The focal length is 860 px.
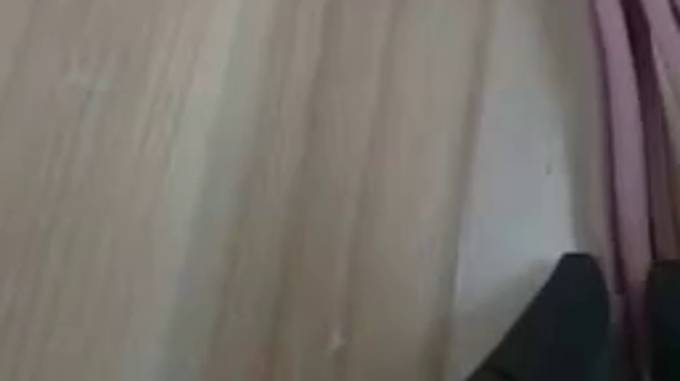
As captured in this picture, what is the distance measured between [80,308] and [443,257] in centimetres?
4.0

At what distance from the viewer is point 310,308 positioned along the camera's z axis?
104 millimetres

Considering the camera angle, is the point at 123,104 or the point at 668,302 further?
the point at 123,104

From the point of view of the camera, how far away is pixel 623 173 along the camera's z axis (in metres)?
0.102

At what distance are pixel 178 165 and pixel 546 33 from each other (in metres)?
0.048

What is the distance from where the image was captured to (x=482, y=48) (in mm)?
109

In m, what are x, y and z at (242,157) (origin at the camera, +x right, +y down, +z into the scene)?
(-0.011, -0.004, 0.108)

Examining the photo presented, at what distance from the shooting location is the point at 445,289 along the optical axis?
0.104 m

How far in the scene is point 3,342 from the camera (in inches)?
4.13

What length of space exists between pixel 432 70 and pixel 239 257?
0.032 m

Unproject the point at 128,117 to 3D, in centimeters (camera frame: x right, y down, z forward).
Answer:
(-2.4, -0.9, 10.9)

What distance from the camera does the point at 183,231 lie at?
10.6cm

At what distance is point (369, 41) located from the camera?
0.110 m

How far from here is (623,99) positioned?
4.04 inches

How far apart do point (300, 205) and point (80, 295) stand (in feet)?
0.083

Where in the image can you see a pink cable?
[628, 64]
